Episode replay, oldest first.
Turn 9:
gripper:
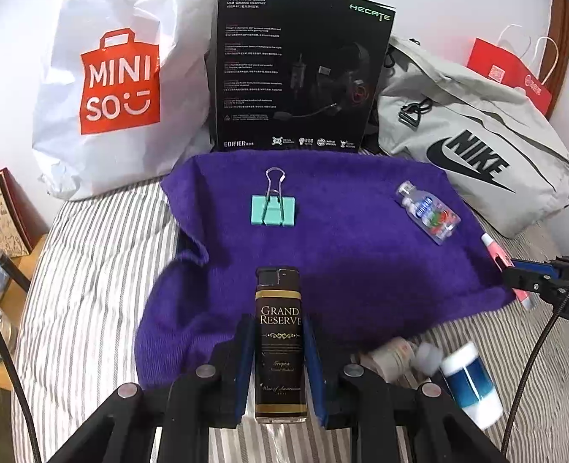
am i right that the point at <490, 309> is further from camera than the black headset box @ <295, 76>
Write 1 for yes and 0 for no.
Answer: 0
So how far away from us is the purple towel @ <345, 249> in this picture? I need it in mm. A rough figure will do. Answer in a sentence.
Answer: The purple towel @ <345, 249> is at a depth of 241 mm.
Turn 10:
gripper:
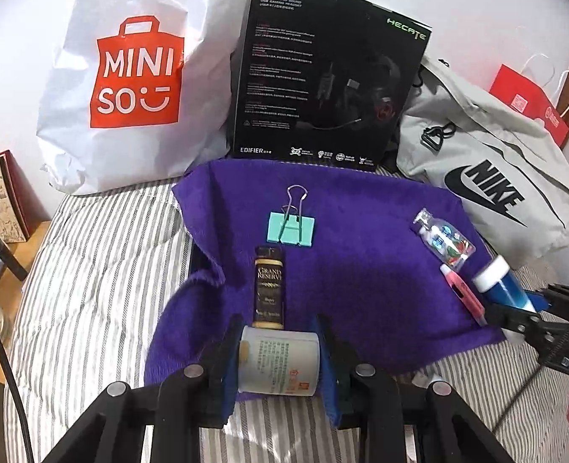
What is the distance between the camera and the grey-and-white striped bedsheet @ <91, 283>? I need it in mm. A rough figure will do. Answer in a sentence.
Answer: Seen from the camera, the grey-and-white striped bedsheet @ <91, 283> lies at a depth of 183 mm.
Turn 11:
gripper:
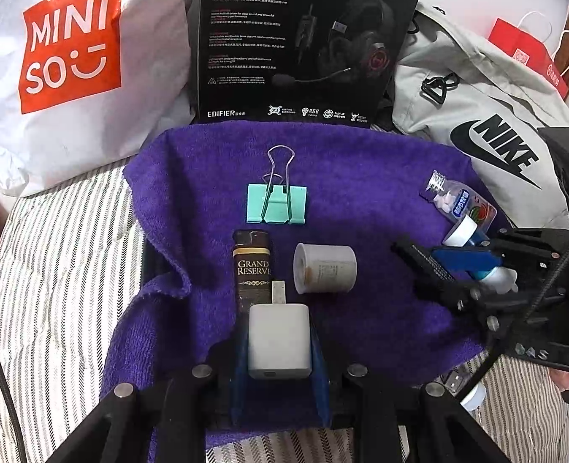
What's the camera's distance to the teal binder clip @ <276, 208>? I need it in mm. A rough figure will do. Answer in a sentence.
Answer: Looking through the camera, the teal binder clip @ <276, 208> is about 180 mm away.
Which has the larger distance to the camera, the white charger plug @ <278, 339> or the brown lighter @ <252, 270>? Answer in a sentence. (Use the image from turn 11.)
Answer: Of the white charger plug @ <278, 339> and the brown lighter @ <252, 270>, the one farther from the camera is the brown lighter.
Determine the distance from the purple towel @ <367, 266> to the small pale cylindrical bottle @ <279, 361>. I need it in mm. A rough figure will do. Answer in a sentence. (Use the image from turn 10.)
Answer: The purple towel @ <367, 266> and the small pale cylindrical bottle @ <279, 361> are 169 mm apart.
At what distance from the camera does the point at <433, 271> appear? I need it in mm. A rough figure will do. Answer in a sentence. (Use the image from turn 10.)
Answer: Relative to the camera, the point at <433, 271> sits at a depth of 253 mm.
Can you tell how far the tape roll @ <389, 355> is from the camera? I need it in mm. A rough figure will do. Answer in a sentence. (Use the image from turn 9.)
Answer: The depth of the tape roll @ <389, 355> is 153 mm.
